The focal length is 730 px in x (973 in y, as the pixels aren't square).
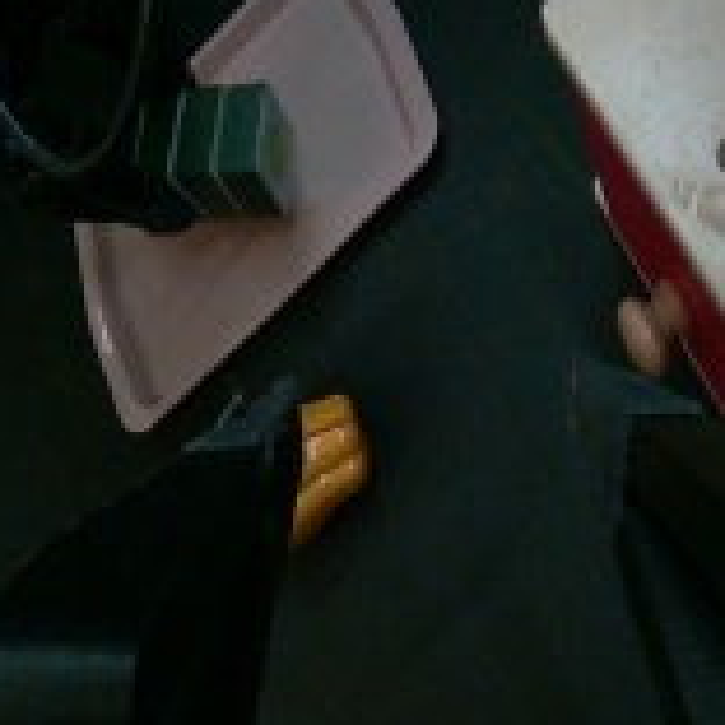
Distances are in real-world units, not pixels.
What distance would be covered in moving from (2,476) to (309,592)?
10.07 inches

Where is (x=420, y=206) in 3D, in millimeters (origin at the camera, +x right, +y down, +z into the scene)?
(32, -63, 393)

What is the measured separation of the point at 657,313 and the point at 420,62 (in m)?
0.203

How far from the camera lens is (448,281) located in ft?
1.233

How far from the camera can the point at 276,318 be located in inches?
16.68

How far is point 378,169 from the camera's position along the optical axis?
407 millimetres

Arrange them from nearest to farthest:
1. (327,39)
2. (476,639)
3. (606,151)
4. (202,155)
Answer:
(606,151) → (476,639) → (202,155) → (327,39)

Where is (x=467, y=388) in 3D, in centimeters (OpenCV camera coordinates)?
(5.2, 0.9, 35.9)

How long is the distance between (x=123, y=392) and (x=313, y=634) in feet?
0.564

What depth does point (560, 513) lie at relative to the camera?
1.068 feet

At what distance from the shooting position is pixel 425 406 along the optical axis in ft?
1.206

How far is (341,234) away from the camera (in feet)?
1.329

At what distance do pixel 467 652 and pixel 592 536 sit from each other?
0.227ft

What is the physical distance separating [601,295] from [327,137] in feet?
0.590

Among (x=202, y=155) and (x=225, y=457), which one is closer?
(x=225, y=457)

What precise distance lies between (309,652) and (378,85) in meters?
0.237

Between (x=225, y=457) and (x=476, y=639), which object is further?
(x=476, y=639)

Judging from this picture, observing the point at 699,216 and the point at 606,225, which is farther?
the point at 606,225

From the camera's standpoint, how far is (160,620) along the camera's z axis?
3.13 inches

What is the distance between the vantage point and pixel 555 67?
371 millimetres

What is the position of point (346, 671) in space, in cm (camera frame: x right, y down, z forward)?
(-0.8, 11.2, 35.9)

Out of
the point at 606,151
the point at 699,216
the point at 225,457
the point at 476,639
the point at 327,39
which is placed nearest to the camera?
the point at 225,457

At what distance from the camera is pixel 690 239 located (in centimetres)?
21.3
